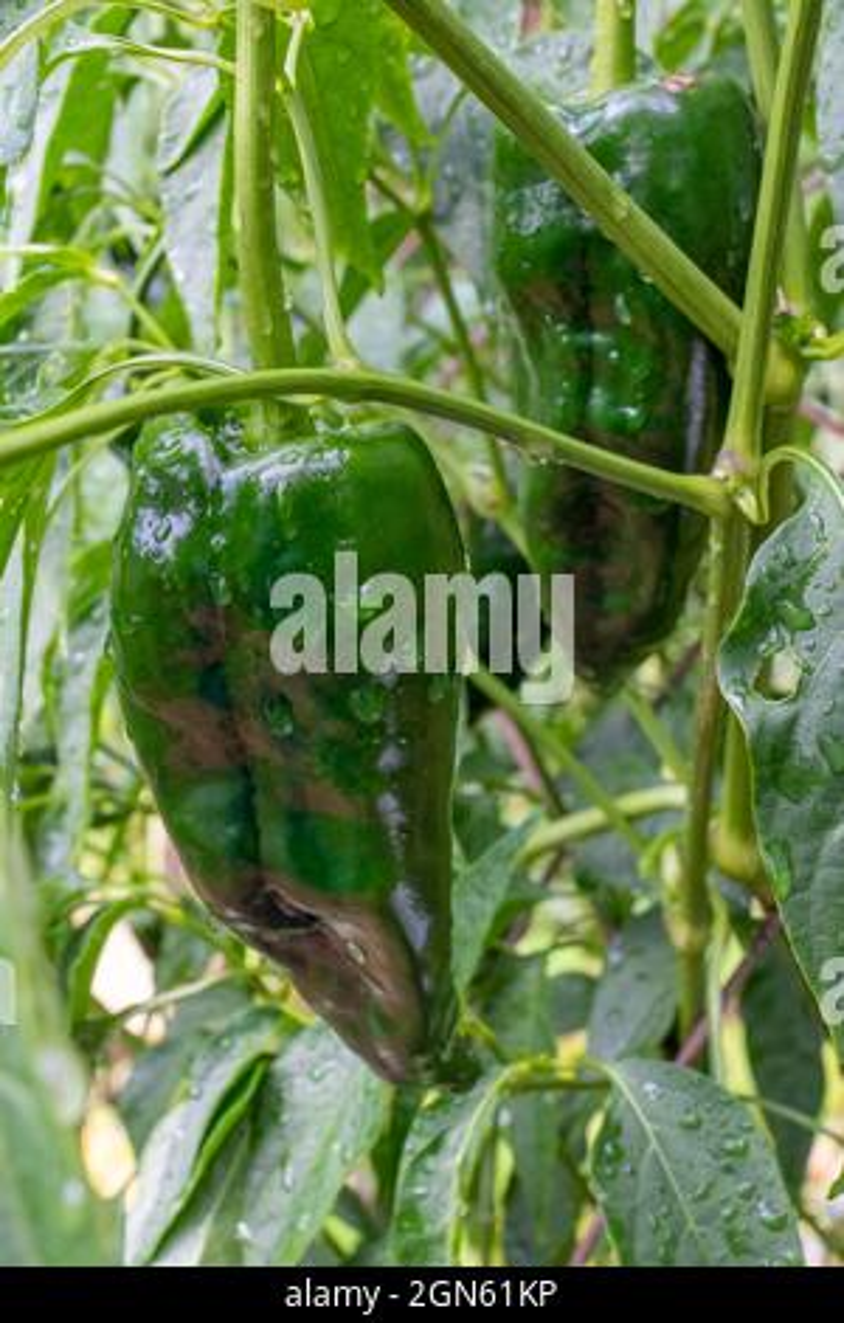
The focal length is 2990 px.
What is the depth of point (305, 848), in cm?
50.5
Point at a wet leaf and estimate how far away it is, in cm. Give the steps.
Position in the image: (687, 1175)
Opposite edges: (609, 1068), (763, 1265)
Span in the image = √((763 − 609)² + (1265 − 1068)²) = 250 px
True span ≈ 4.7 cm
Depth = focal length × true span ÷ span in the image = 2990 × 4.7 ÷ 250 = 56.2 cm
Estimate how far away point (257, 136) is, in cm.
47.5
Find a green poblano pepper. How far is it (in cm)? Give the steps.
Position in the image: (305, 741)
Opposite edges: (220, 426), (384, 1073)
Span in the image = √((384 − 220)² + (1073 − 426)²) = 667 px
True span ≈ 11.1 cm
Depth = focal length × true span ÷ span in the image = 2990 × 11.1 ÷ 667 = 49.8 cm
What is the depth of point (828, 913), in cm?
46.9
